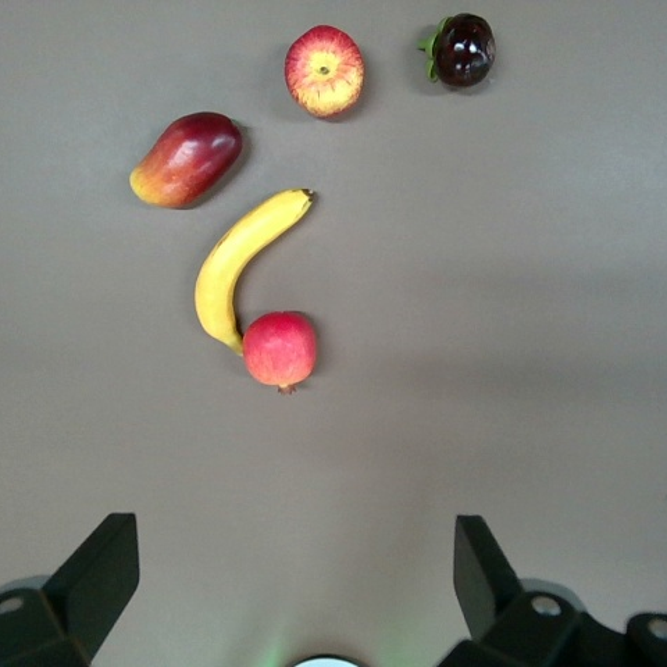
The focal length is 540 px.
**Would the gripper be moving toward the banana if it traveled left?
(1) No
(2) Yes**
2

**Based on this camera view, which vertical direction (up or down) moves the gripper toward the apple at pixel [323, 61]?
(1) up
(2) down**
1

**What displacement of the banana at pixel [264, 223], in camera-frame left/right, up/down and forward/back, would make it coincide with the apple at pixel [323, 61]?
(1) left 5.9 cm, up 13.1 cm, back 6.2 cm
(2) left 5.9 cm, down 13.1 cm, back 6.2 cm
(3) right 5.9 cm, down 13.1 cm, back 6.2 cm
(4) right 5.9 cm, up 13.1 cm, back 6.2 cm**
4

